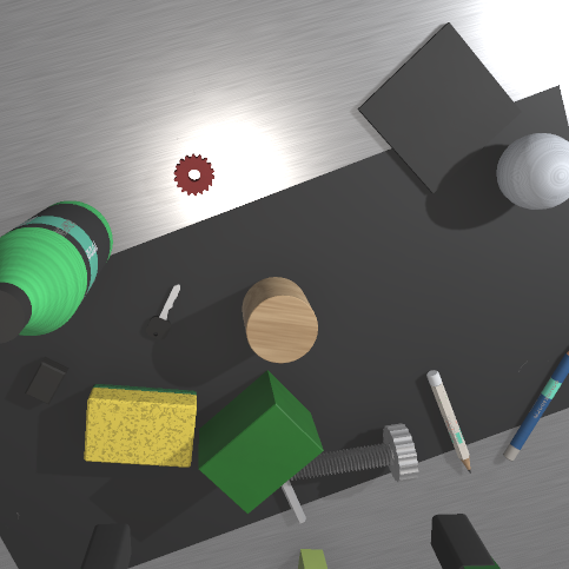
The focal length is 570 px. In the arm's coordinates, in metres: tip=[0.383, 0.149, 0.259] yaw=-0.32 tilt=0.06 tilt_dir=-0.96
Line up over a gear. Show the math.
Gear: at (190, 183)
Where the gripper would land: (227, 234)
Error right in the picture ≈ -0.029 m
Error up in the picture ≈ 0.046 m
Picture right, in the arm's axes = (cos(yaw), sin(yaw)) = (cos(-0.32), sin(-0.32)) = (0.949, -0.315)
Picture up, in the arm's axes = (-sin(yaw), cos(yaw)) = (0.315, 0.949)
Move = error right × picture right + error up × picture up = -0.029 × (0.949, -0.315) + 0.046 × (0.315, 0.949) = (-0.013, 0.053) m
Goal = tip + move = (0.383, 0.149) + (-0.013, 0.053) = (0.370, 0.202) m
Distance to move = √((-0.013)² + 0.053²) = 0.055 m
Lined up before moving (within 0.02 m)? 0.055 ≥ 0.02, so no
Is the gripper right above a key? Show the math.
Key: at (161, 321)
Where the gripper would land: (227, 234)
Error right in the picture ≈ -0.059 m
Error up in the picture ≈ -0.074 m
Picture right, in the arm's axes = (cos(yaw), sin(yaw)) = (cos(-0.32), sin(-0.32)) = (0.949, -0.315)
Picture up, in the arm's axes = (-sin(yaw), cos(yaw)) = (0.315, 0.949)
Move = error right × picture right + error up × picture up = -0.059 × (0.949, -0.315) + (-0.074) × (0.315, 0.949) = (-0.079, -0.052) m
Goal = tip + move = (0.383, 0.149) + (-0.079, -0.052) = (0.304, 0.097) m
Distance to move = √((-0.079)² + (-0.052)²) = 0.095 m
Lined up (within 0.02 m)? 0.095 ≥ 0.02, so no
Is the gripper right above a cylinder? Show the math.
Cylinder: at (278, 321)
Where the gripper would land: (227, 234)
Error right in the picture ≈ 0.037 m
Error up in the picture ≈ -0.060 m
Picture right, in the arm's axes = (cos(yaw), sin(yaw)) = (cos(-0.32), sin(-0.32)) = (0.949, -0.315)
Picture up, in the arm's axes = (-sin(yaw), cos(yaw)) = (0.315, 0.949)
Move = error right × picture right + error up × picture up = 0.037 × (0.949, -0.315) + (-0.060) × (0.315, 0.949) = (0.016, -0.069) m
Goal = tip + move = (0.383, 0.149) + (0.016, -0.069) = (0.399, 0.080) m
Distance to move = √(0.016² + (-0.069)²) = 0.071 m
Lined up (within 0.02 m)? 0.071 ≥ 0.02, so no
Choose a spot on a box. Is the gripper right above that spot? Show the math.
Box: at (257, 442)
Where the gripper would land: (227, 234)
Error right in the picture ≈ 0.017 m
Error up in the picture ≈ -0.159 m
Picture right, in the arm's axes = (cos(yaw), sin(yaw)) = (cos(-0.32), sin(-0.32)) = (0.949, -0.315)
Picture up, in the arm's axes = (-sin(yaw), cos(yaw)) = (0.315, 0.949)
Move = error right × picture right + error up × picture up = 0.017 × (0.949, -0.315) + (-0.159) × (0.315, 0.949) = (-0.034, -0.156) m
Goal = tip + move = (0.383, 0.149) + (-0.034, -0.156) = (0.349, -0.007) m
Distance to move = √((-0.034)² + (-0.156)²) = 0.160 m
Lined up (within 0.02 m)? 0.160 ≥ 0.02, so no
